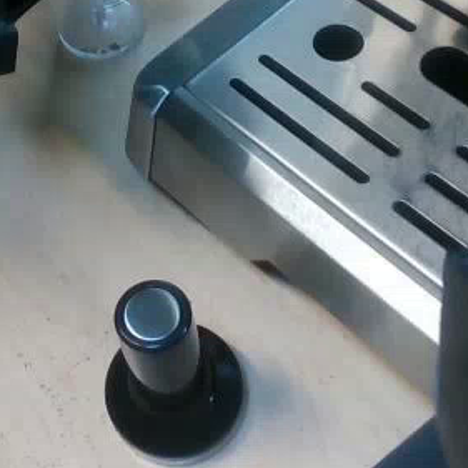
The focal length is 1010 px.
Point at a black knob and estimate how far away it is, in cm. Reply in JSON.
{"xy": [162, 357], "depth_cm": 31.8}
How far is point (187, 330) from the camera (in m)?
0.315
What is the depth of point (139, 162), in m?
0.418
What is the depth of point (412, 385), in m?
0.358
